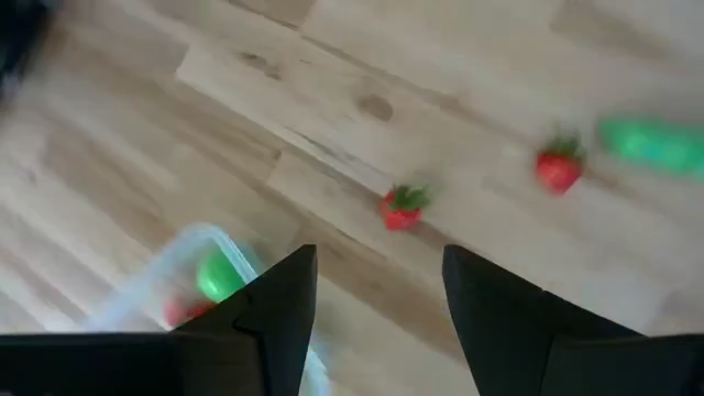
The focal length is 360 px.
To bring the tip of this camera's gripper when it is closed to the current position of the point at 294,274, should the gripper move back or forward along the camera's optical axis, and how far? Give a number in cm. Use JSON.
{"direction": "back", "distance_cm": 2.7}

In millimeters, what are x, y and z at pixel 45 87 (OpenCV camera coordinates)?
(-347, -128, 396)

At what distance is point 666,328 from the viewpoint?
10.17 inches

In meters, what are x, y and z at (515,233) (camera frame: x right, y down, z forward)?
(0.128, 0.026, 0.284)

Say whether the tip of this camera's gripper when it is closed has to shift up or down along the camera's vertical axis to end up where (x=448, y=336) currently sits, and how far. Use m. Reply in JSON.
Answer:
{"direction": "down", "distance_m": 0.092}

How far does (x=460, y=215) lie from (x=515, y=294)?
0.23 m

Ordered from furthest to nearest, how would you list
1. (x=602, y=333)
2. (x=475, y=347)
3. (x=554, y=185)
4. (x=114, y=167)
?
(x=114, y=167) > (x=554, y=185) > (x=475, y=347) > (x=602, y=333)

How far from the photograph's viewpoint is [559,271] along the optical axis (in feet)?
0.91

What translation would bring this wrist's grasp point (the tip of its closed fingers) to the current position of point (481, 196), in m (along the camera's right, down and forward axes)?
(0.093, -0.023, 0.181)

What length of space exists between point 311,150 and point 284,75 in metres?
0.08

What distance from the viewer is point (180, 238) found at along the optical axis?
0.35m

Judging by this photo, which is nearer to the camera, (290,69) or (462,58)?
(462,58)

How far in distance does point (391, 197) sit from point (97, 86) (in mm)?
342

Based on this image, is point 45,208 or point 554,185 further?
point 45,208

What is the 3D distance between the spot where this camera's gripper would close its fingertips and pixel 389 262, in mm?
199

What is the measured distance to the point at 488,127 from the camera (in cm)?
29.1

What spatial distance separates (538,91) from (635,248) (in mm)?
140

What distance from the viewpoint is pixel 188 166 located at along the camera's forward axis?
1.156ft

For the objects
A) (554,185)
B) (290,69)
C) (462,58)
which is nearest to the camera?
(554,185)

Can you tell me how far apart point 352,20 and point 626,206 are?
27.1 centimetres

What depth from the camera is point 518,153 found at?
0.28m

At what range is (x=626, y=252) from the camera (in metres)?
0.27

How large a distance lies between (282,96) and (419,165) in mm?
143

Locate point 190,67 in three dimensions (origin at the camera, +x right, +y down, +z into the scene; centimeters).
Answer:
(-16.4, -13.4, 35.5)

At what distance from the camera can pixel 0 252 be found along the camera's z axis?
40.4cm

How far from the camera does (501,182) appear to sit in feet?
0.94

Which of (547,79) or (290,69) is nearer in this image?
(547,79)
